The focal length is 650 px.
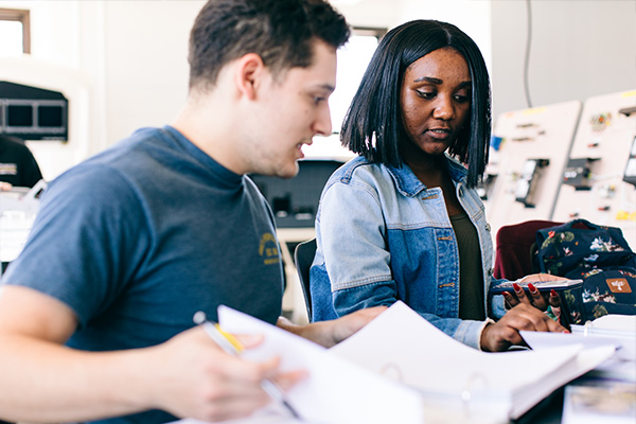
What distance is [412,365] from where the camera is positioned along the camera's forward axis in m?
0.73

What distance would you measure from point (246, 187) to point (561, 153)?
122 inches

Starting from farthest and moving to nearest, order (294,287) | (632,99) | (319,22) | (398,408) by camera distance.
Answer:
1. (294,287)
2. (632,99)
3. (319,22)
4. (398,408)

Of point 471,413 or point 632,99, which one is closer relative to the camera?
point 471,413

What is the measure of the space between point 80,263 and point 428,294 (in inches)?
32.0

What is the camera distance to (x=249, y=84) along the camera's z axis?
0.84 metres

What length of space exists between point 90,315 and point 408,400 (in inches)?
14.7

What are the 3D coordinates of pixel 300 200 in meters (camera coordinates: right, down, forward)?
(-0.13, -0.09, 4.95)

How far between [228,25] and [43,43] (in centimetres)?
454

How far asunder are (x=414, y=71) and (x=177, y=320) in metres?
0.79

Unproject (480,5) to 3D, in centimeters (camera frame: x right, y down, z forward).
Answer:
(102, -130, 406)

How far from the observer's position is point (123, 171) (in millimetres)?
755

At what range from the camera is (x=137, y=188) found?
0.75m

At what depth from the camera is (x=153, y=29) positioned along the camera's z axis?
4.95 m

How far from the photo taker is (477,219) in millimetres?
1500

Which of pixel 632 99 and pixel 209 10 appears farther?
pixel 632 99

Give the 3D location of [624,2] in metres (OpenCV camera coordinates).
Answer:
(1.84, -1.26, 3.88)

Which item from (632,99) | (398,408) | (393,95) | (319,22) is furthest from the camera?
(632,99)

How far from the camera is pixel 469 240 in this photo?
1429 millimetres

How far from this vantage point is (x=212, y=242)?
0.83 metres

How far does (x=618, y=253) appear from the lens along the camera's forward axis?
2.07m

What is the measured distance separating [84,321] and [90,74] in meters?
4.54

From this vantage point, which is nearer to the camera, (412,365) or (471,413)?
(471,413)
